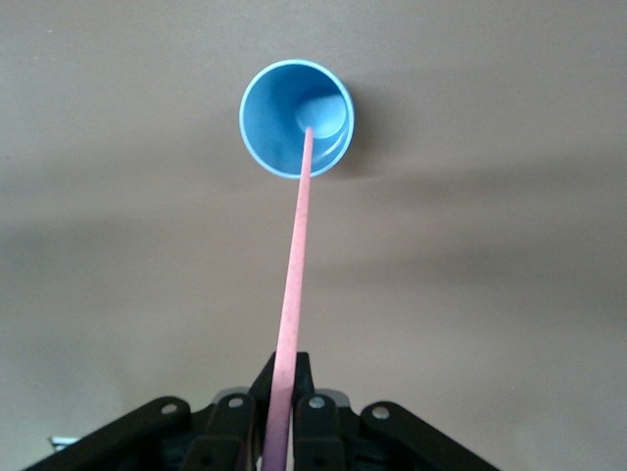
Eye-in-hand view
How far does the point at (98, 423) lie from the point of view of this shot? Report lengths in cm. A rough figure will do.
58 centimeters
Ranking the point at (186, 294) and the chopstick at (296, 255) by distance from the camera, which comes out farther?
the point at (186, 294)
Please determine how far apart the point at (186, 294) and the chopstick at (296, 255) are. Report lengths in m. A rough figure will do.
0.32 meters
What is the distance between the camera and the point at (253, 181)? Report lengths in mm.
391 millimeters
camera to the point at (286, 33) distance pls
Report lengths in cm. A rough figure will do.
34 centimeters
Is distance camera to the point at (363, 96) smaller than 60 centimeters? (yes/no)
yes
